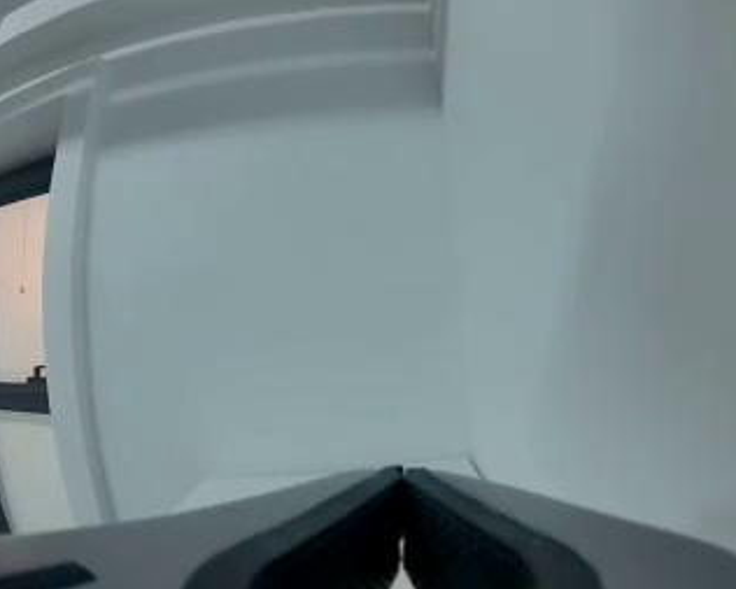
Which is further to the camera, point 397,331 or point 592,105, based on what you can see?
point 397,331

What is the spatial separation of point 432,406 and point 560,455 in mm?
403

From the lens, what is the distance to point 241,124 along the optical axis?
0.800 meters

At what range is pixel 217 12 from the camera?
829 millimetres

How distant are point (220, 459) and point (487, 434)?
0.588m

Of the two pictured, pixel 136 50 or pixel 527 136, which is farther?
pixel 136 50

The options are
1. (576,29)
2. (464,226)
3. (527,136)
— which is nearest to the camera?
(576,29)

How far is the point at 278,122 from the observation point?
0.799m

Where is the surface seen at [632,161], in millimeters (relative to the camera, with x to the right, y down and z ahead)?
(204, -105, 220)

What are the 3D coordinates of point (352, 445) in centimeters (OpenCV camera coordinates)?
(-3.7, 33.3, 74.3)

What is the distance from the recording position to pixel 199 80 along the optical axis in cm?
81.2

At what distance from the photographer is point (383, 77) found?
0.808 metres

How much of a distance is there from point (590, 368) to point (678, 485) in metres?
0.138

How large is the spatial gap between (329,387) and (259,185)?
0.485 m

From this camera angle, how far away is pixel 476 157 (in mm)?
577

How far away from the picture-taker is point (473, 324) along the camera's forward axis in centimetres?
66.4

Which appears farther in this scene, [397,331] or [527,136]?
[397,331]

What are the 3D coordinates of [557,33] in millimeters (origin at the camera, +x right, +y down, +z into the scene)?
(191, -274, 283)

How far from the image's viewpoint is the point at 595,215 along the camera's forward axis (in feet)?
0.909

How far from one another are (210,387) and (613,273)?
783mm

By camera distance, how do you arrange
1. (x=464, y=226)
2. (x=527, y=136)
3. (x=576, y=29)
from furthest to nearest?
(x=464, y=226)
(x=527, y=136)
(x=576, y=29)

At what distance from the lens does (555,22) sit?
0.281 m

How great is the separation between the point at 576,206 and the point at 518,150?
0.150 m
